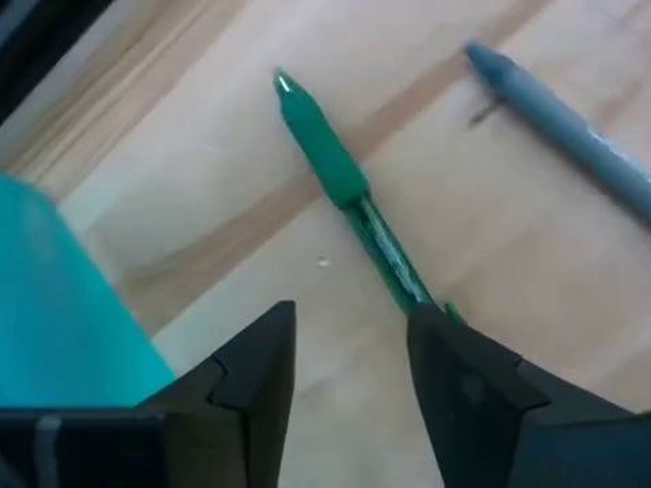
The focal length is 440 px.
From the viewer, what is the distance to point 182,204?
0.144m

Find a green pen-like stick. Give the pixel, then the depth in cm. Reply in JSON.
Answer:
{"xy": [349, 183], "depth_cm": 12.9}

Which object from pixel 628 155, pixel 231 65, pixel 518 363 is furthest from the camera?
pixel 231 65

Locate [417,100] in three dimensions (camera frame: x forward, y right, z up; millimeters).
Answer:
(127, 26, 41)

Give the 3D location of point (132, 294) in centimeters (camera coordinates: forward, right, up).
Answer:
(14.9, -6.6, -1.7)

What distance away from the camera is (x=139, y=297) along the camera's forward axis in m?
0.148

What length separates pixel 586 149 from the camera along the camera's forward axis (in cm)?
11.7

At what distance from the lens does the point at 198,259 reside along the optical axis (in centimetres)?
14.3

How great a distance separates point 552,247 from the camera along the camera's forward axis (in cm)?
12.1

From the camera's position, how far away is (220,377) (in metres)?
0.067

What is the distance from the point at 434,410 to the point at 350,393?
51 millimetres

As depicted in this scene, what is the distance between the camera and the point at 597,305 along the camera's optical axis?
11.9 cm

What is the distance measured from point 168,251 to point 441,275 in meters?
0.088

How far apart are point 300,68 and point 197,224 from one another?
0.059 m

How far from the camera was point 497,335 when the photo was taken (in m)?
0.125

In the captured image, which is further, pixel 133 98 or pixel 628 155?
pixel 133 98

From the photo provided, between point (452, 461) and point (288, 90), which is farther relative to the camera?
point (288, 90)

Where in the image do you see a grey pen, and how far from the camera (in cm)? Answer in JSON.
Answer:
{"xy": [616, 171], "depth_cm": 11.6}

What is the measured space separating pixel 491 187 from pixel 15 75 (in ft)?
0.520
